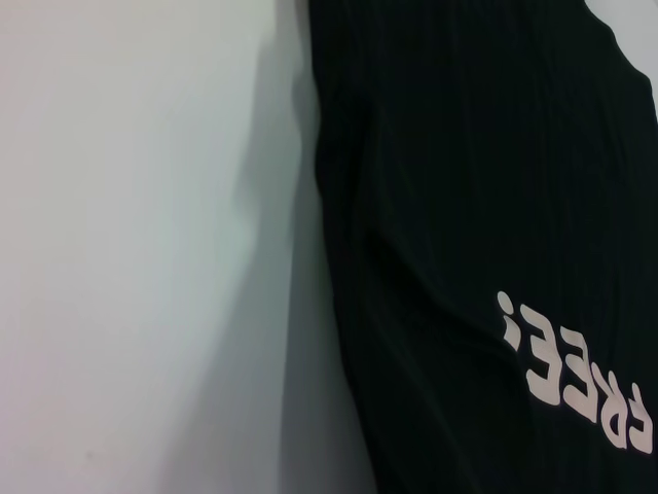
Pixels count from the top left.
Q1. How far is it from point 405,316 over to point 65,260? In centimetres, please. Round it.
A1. 13 cm.

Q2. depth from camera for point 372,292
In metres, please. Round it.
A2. 0.24 m.

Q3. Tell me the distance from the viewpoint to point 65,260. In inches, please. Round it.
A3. 7 in.

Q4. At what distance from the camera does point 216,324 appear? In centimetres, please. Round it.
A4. 20 cm.

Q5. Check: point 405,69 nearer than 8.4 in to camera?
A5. No.

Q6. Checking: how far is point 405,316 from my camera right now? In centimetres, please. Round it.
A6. 25 cm.

